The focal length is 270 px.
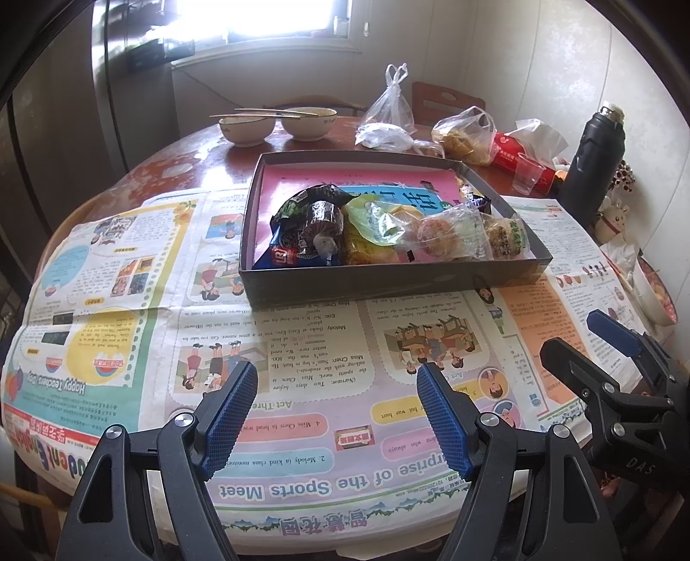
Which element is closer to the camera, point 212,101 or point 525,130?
point 525,130

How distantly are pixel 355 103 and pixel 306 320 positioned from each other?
1.367 m

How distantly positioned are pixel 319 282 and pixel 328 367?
58 millimetres

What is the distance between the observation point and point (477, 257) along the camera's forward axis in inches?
7.61

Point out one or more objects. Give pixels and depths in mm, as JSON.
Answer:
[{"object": "snacks", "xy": [388, 225], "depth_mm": 220}, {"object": "dark shallow box", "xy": [388, 281], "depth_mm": 194}, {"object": "newspaper", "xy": [301, 345], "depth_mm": 183}, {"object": "counter", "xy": [207, 164], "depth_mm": 384}]

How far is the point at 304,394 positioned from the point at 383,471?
0.227ft

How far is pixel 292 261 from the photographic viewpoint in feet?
0.631

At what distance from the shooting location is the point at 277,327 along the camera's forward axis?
0.623ft

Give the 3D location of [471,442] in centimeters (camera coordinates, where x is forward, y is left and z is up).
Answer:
(6.3, -3.9, -4.4)

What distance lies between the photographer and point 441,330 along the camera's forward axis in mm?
199

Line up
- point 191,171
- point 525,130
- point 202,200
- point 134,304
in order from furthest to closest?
point 525,130 → point 191,171 → point 202,200 → point 134,304

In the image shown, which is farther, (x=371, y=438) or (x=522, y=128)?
(x=522, y=128)

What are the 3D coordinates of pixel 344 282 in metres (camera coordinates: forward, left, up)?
(0.187, -0.003, 0.009)

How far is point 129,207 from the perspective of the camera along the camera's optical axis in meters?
0.294

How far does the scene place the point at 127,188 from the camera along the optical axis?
0.338 meters

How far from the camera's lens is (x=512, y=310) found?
0.219m

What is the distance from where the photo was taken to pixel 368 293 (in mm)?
201

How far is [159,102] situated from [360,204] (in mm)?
1173
